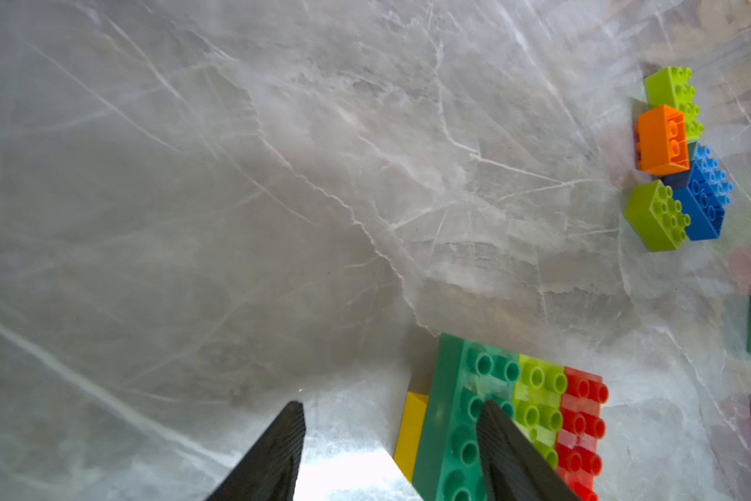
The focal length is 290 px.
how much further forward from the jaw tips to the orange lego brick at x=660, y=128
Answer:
About 0.200 m, forward only.
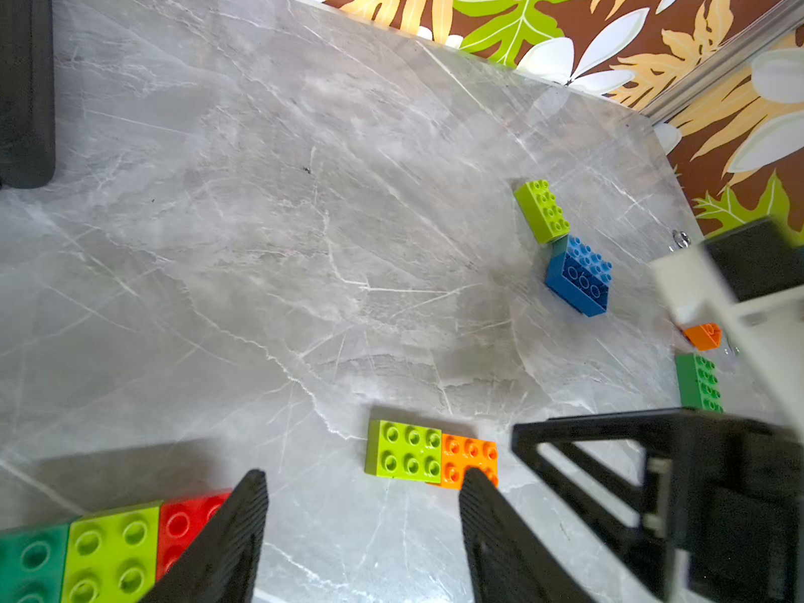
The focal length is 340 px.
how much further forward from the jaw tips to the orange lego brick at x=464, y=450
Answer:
About 0.106 m, forward only.
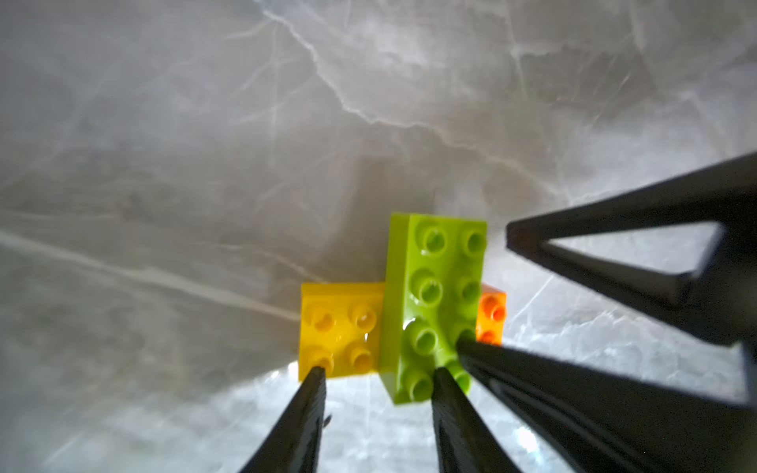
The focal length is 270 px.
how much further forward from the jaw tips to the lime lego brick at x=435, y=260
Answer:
About 0.016 m, forward only.
